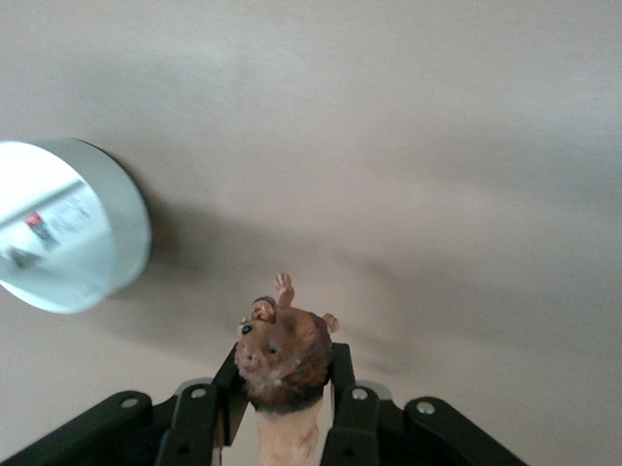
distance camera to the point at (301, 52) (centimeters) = 21.1
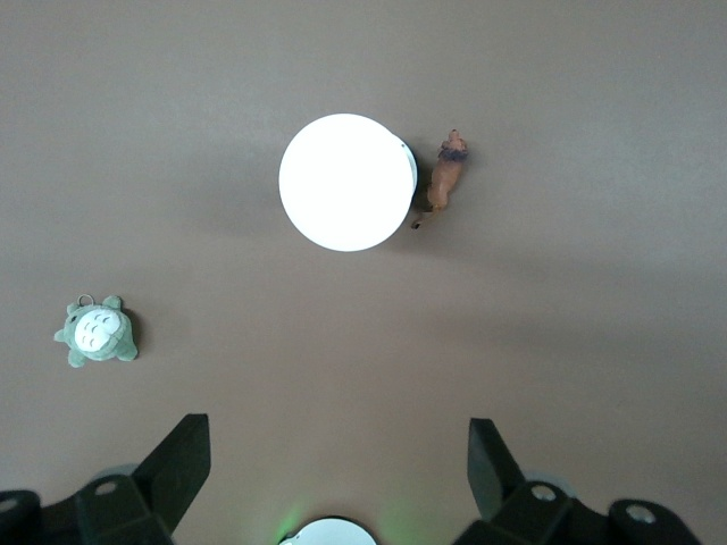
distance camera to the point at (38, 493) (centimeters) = 73.7
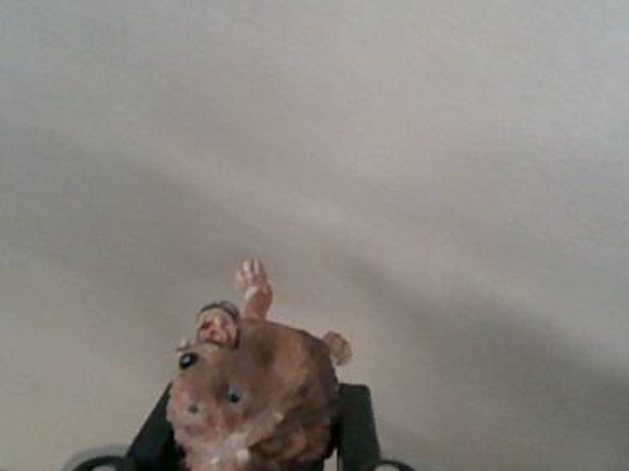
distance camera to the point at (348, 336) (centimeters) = 24.0
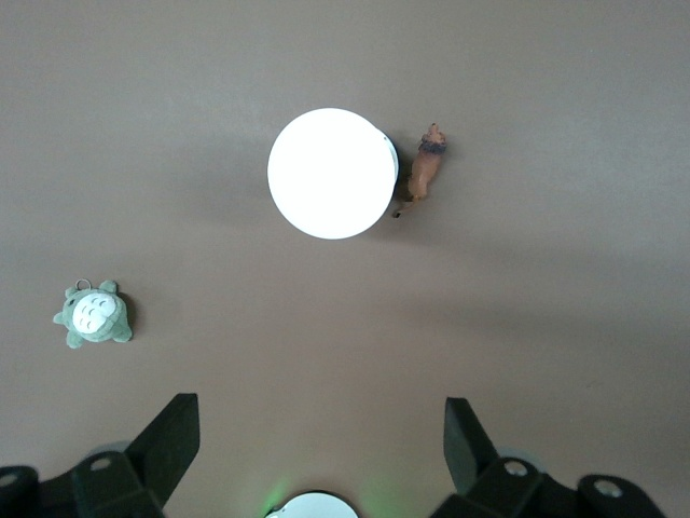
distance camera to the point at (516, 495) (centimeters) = 9.4
